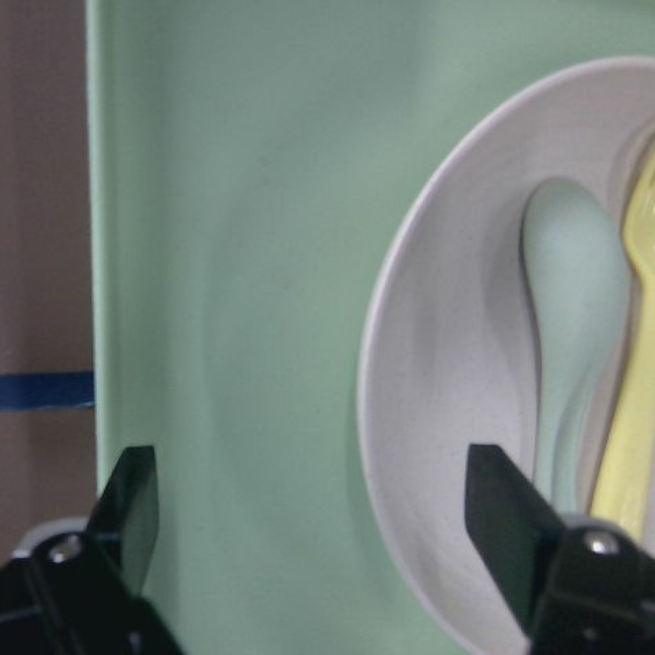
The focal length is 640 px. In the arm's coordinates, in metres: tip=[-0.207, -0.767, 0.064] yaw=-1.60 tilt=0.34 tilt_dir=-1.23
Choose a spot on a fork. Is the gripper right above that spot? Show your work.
Fork: pixel (643, 341)
Spot straight below the gripper: (265, 442)
Offset right in the picture: about 0.135 m
Offset up in the picture: about 0.027 m
Picture right, in the arm's axes = (cos(yaw), sin(yaw)) = (cos(-1.60), sin(-1.60)) = (-0.029, -1.000)
Picture up, in the arm's axes = (-sin(yaw), cos(yaw)) = (1.000, -0.029)
Move = offset right * picture right + offset up * picture up = 0.135 * (-0.029, -1.000) + 0.027 * (1.000, -0.029) = (0.023, -0.136) m
New position = tip + move = (-0.207, -0.767) + (0.023, -0.136) = (-0.184, -0.903) m
Distance to move = sqrt(0.023^2 + (-0.136)^2) = 0.138 m
Lined up (within 0.02 m)? 0.138 >= 0.02, so no
